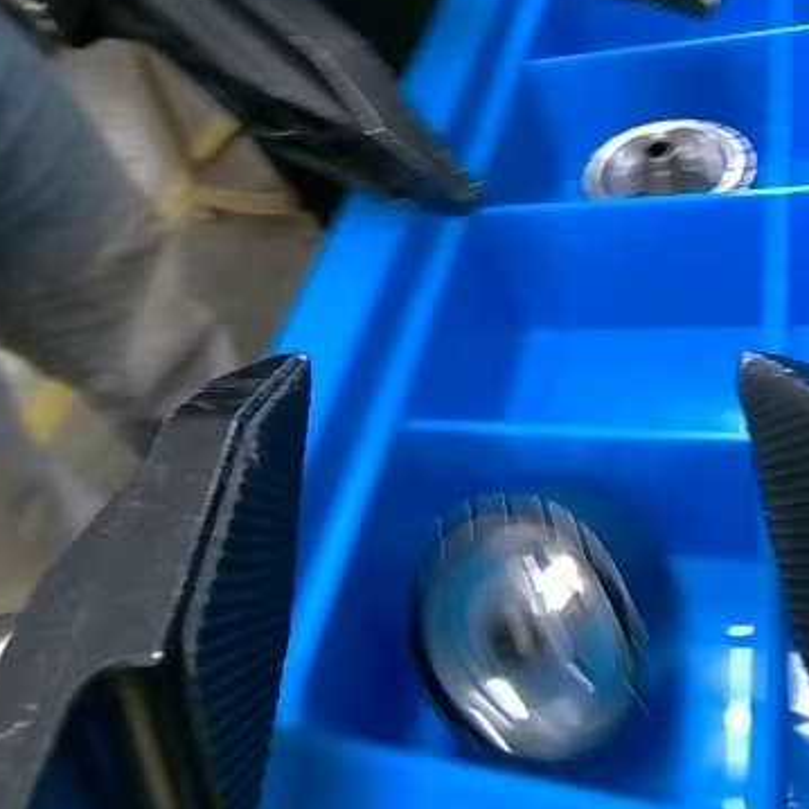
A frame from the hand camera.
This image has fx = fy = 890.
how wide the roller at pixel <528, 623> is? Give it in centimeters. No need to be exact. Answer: 3 centimeters
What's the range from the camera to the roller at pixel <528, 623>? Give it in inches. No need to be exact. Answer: 4 inches
